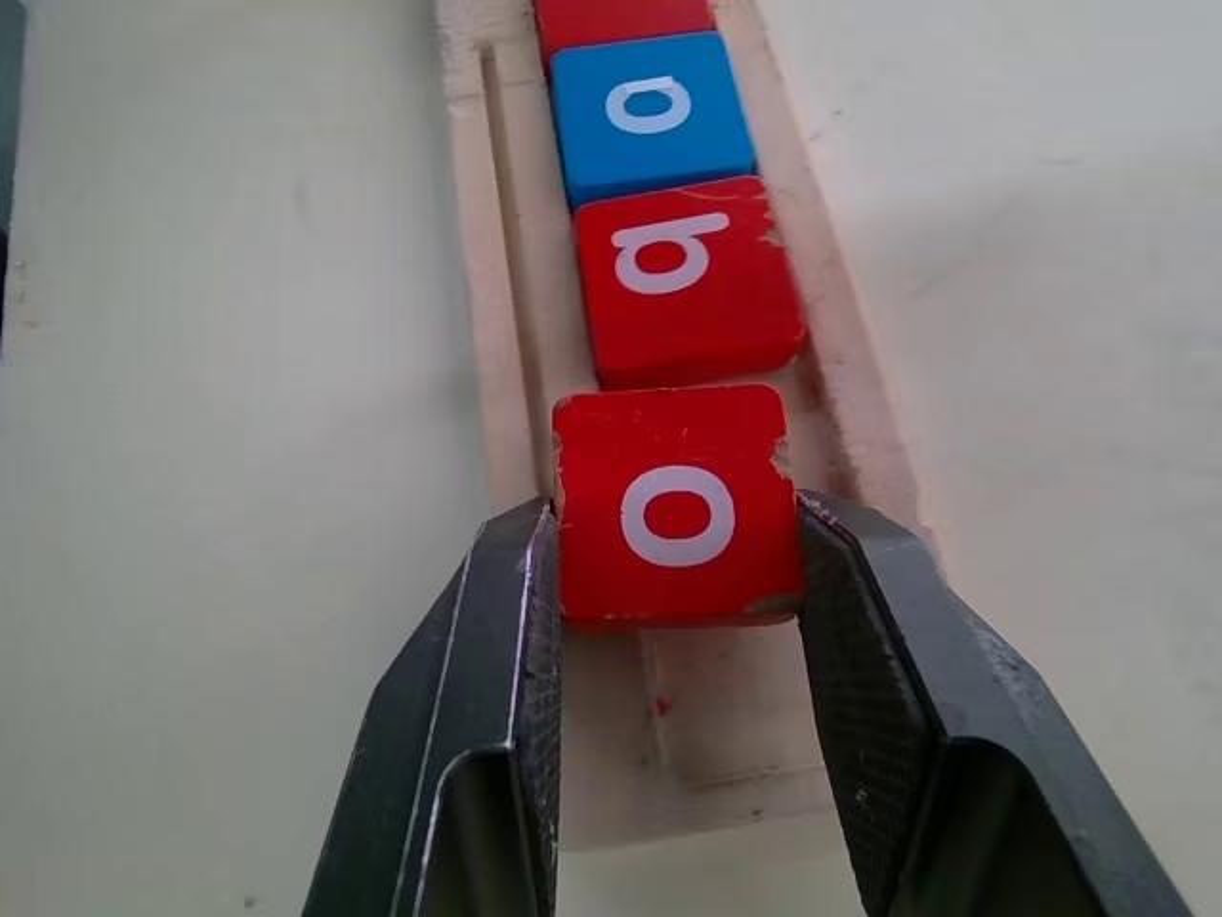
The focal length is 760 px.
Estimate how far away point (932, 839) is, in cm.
6.1
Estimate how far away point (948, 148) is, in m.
0.131
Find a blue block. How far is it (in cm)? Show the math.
Position in the image: (638, 132)
Opposite edges: (557, 131), (737, 96)
Size in the image = sqrt((737 - 557)^2 + (131 - 96)^2) = 183 px
Physical size: about 3.1 cm
Depth = focal length * physical size / size in the image = 760 * 3.1 / 183 = 12.9 cm
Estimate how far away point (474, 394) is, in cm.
12.0
